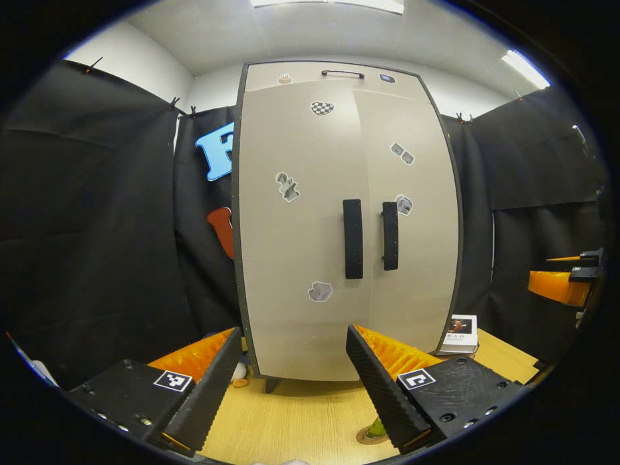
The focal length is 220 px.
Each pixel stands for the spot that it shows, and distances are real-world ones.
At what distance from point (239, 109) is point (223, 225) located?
712 millimetres

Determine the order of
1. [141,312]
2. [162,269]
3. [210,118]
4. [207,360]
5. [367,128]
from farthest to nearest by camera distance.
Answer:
[210,118] > [162,269] > [141,312] > [367,128] > [207,360]

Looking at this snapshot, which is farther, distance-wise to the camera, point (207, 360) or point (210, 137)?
point (210, 137)

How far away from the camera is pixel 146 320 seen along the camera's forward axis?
61.3 cm

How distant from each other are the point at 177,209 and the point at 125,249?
1.297 feet

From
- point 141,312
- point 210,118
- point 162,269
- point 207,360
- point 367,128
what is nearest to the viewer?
point 207,360

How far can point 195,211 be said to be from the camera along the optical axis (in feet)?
3.117

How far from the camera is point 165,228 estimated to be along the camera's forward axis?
81.4 centimetres

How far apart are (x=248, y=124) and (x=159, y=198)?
0.691m

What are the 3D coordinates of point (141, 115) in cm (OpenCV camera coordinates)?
(-68.9, -56.7, 54.4)

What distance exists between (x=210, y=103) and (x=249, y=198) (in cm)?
168.2

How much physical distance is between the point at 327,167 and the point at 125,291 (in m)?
0.827

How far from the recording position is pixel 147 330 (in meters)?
0.601

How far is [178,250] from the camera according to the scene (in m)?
0.937

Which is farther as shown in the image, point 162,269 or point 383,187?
point 162,269

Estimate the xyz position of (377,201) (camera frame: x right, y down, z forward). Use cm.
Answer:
(11.2, -5.9, 34.1)

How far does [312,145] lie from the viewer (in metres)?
0.341

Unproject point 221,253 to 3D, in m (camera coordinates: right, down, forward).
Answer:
(-0.429, 0.113, 0.985)

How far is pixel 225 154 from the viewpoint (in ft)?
3.128

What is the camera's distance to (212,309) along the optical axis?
3.249 ft

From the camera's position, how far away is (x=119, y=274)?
1.741 feet

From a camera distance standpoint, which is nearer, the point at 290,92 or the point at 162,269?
the point at 290,92

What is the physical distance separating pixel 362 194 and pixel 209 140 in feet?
3.192
